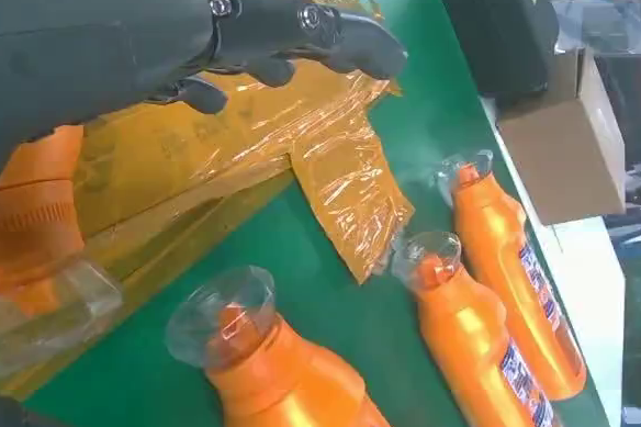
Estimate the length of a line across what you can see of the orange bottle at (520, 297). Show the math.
Real size: about 27.2 cm
Endpoints: (465, 157), (561, 399)
Size in the image = sqrt((561 - 465)^2 + (399 - 157)^2) = 260 px
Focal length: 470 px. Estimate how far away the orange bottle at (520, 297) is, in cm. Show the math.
Distance = focal length * real size / size in the image = 470 * 27.2 / 260 = 49.2 cm
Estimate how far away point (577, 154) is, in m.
0.73
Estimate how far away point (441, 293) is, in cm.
40.7
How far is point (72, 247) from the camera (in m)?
0.17
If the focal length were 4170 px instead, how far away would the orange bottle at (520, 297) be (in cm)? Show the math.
Distance = focal length * real size / size in the image = 4170 * 27.2 / 260 = 436.2 cm
